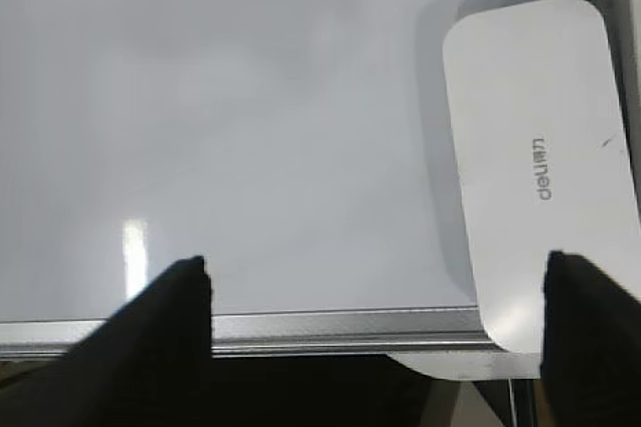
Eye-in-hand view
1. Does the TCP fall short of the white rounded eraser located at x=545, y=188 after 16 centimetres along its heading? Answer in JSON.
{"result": false}
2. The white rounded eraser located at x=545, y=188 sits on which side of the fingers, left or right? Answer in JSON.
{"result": "right"}
